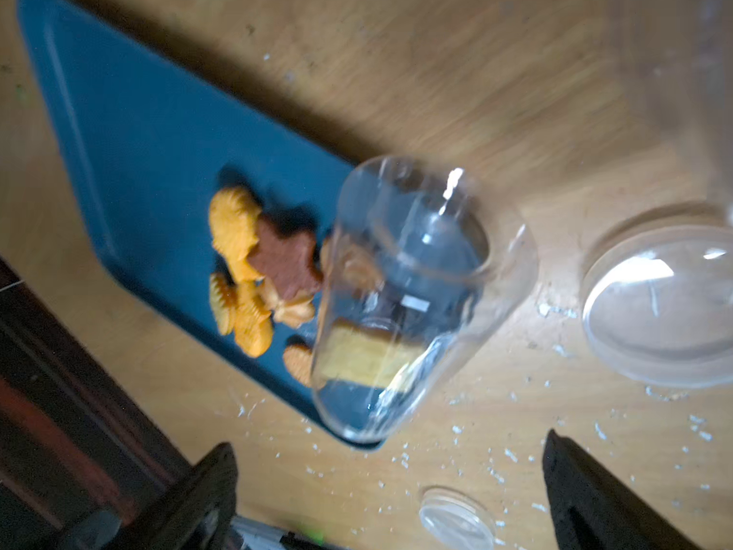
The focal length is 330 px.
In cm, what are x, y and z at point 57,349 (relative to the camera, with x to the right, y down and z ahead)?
(-51.8, 11.7, 58.4)

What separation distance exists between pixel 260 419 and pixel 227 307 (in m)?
0.183

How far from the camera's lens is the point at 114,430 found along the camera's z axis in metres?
0.613

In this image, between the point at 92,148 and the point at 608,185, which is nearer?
the point at 608,185

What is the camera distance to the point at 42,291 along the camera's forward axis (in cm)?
49.4

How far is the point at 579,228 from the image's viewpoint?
0.127 metres

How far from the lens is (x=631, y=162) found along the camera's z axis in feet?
0.358

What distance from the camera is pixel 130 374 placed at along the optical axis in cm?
50.5

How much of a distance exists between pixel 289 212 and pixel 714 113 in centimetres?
18.4

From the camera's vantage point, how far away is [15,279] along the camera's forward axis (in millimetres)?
569

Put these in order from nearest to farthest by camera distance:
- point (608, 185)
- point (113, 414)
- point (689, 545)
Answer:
1. point (689, 545)
2. point (608, 185)
3. point (113, 414)

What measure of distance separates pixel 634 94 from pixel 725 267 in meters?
0.069

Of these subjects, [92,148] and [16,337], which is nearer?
[92,148]

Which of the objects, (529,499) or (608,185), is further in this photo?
(529,499)

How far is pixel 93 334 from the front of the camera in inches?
19.23

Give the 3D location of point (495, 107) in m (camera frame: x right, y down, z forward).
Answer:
(0.050, -0.060, 0.121)

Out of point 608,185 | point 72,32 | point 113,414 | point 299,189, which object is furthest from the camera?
point 113,414

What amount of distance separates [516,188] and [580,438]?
5.66 inches

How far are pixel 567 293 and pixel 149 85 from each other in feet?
0.824

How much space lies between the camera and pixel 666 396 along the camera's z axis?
14.4cm

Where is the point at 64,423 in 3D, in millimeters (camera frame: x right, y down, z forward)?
(-496, 228, 571)

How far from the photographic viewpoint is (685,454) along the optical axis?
153 millimetres

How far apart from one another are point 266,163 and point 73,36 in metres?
0.145
